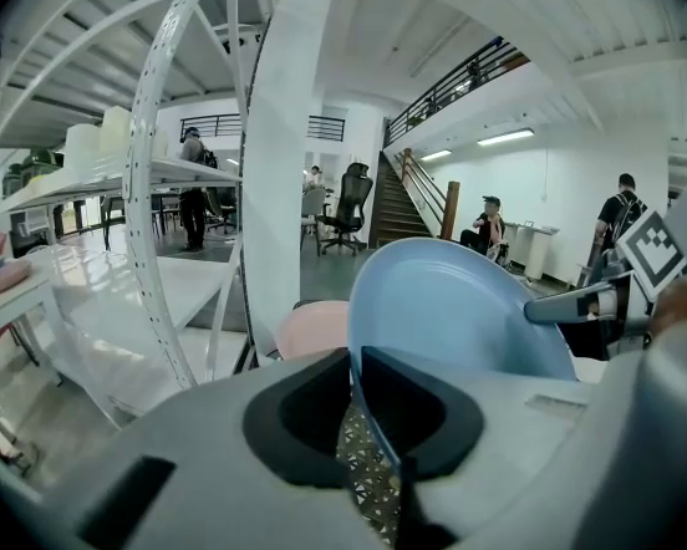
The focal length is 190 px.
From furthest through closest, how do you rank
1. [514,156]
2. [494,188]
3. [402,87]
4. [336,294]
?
1. [402,87]
2. [494,188]
3. [514,156]
4. [336,294]

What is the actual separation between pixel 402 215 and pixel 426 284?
3.748 meters

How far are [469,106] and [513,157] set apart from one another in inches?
54.21

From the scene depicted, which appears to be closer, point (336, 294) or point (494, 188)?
point (336, 294)

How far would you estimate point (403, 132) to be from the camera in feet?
14.416

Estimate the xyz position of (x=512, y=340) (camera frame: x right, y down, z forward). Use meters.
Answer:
(0.160, 0.067, 0.139)

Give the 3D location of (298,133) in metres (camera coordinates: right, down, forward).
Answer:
(-0.179, -0.534, 0.591)

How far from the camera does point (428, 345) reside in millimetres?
140

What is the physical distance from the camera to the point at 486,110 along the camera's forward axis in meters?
1.686

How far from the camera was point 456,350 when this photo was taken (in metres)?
0.142

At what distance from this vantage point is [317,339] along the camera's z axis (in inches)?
15.43

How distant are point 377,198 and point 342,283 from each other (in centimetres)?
162.1

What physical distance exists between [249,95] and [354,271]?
1606 mm

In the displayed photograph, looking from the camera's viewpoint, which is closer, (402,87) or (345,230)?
(345,230)

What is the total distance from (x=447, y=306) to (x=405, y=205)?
4136 millimetres

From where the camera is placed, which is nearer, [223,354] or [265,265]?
[265,265]

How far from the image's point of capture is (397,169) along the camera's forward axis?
4805 mm

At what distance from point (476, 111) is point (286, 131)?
3.233 metres

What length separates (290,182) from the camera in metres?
0.678

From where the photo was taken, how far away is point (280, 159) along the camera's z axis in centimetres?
61.1

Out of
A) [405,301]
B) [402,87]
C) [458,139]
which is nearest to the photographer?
[405,301]

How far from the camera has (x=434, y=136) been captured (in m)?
3.136

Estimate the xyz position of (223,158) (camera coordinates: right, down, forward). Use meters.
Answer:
(-4.483, -4.175, 5.486)
